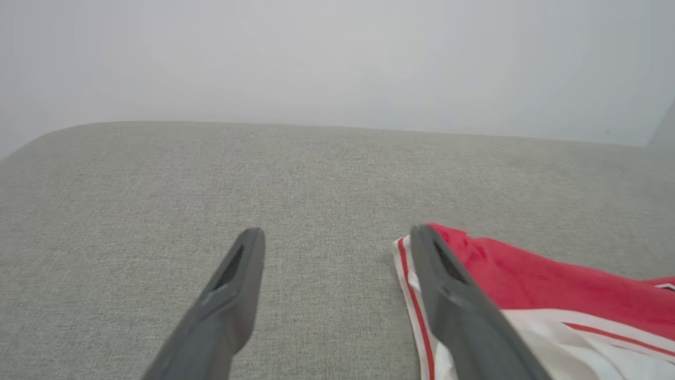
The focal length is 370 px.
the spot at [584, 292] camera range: 0.22 meters
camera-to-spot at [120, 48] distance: 0.55 meters
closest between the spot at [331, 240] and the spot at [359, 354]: the spot at [359, 354]
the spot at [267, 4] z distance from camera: 0.53 meters
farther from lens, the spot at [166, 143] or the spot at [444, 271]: the spot at [166, 143]
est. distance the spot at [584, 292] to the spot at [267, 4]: 0.52 meters
